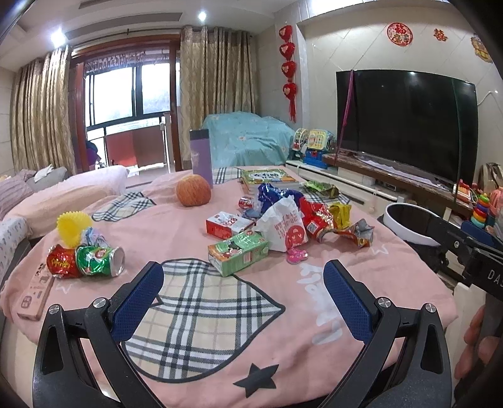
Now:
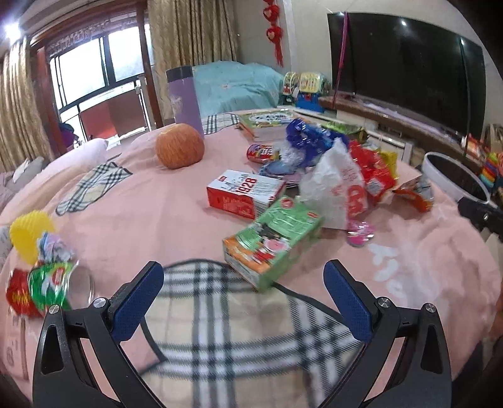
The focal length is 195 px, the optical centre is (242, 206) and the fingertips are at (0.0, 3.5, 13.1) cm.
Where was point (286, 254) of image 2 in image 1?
[239, 256]
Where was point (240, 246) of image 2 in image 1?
[216, 250]
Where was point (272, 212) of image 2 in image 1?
[239, 236]
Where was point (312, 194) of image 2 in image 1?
[261, 227]
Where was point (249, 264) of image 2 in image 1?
[218, 257]
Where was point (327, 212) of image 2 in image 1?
[272, 239]
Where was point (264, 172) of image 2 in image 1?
[244, 215]
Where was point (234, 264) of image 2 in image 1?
[213, 261]
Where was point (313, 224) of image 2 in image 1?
[259, 244]
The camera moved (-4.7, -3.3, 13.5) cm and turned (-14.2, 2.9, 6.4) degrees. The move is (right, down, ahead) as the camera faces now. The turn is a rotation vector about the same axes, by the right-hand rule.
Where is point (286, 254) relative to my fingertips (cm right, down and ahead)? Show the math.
Match in image 1: (239, 256)
Lens distortion: small
With the camera's turn undone = (239, 256) rotated by (14.2, -2.9, -6.4) degrees = (232, 207)
Shift in x = 232 - 286 = -54 px
Pixels from centre = 232 - 242 = -10 px
Depth = (focal length * move right - pixels from centre * move ahead) / shift = (195 * (-4.7) - (-10) * 13.5) / (-54) = (-916.5 - (-135)) / (-54) = -781.5 / (-54) = 14.5 cm
Right of the camera: about 3.4 cm
Down from the camera: about 3.7 cm
Offset = (right, down, depth) - fingertips = (3.4, 3.7, 14.5) - (0.0, 3.5, 13.1) = (3.4, 0.2, 1.4) cm
Between the fingers? maybe
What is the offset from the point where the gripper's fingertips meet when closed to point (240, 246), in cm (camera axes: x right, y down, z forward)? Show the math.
Match in image 1: (216, 250)
Lens distortion: small
With the camera's turn undone = (216, 250) rotated by (14.2, -2.9, -6.4) degrees = (209, 204)
Shift in y = 204 - 246 = -42 px
Pixels from centre = 204 - 206 = -2 px
Depth = (focal length * move down - pixels from centre * move ahead) / shift = (195 * (-3.3) - (-2) * 13.5) / (-42) = (-643.5 - (-27)) / (-42) = -616.5 / (-42) = 14.7 cm
Right of the camera = (x - centre x) * depth / focal length = (240 - 242) * 14.7 / 195 = -0.2 cm
Down from the camera = (y - centre y) * depth / focal length = (246 - 206) * 14.7 / 195 = 3.0 cm
Offset = (right, down, depth) - fingertips = (-0.2, 3.0, 14.7) - (0.0, 3.5, 13.1) = (-0.2, -0.5, 1.6) cm
Between the fingers? no
